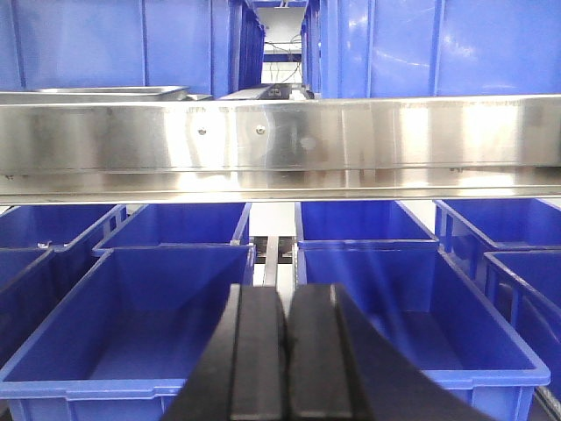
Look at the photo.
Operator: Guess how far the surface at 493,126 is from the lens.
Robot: 40.3 centimeters
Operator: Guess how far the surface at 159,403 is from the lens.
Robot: 57.3 centimeters
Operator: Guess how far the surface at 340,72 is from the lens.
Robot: 45.4 centimeters
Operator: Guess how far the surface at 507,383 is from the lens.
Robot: 55.5 centimeters
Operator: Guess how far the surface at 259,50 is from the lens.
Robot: 115.5 centimeters
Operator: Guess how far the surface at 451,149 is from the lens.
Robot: 41.2 centimeters
